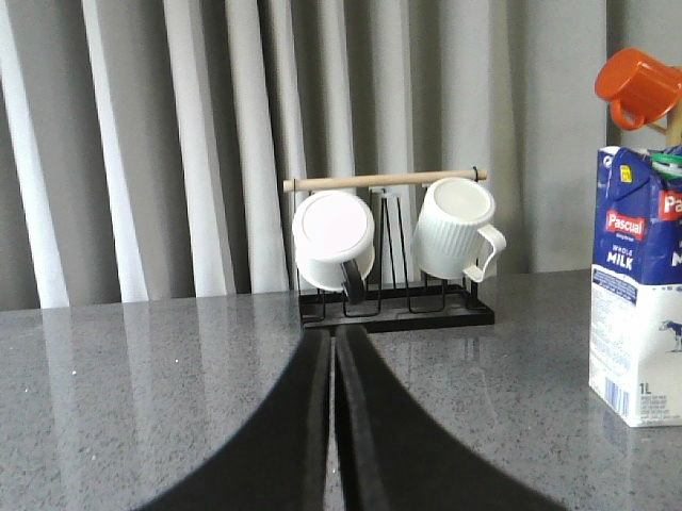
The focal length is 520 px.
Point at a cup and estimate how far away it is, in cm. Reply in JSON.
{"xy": [453, 228], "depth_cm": 55.9}
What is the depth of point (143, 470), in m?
0.366
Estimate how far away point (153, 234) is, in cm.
77.3
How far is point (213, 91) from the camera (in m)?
0.759
